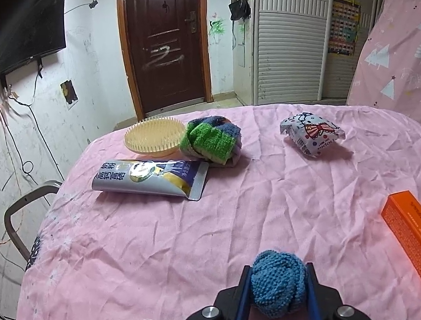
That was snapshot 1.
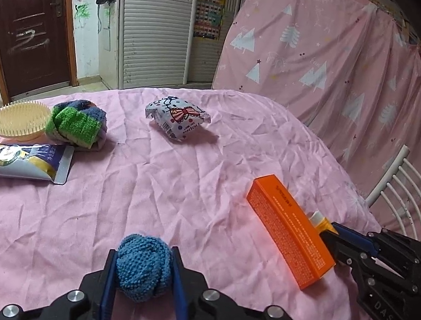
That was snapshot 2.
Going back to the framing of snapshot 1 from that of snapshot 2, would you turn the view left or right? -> left
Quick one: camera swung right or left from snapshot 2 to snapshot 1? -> left
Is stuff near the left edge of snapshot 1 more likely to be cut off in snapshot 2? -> yes
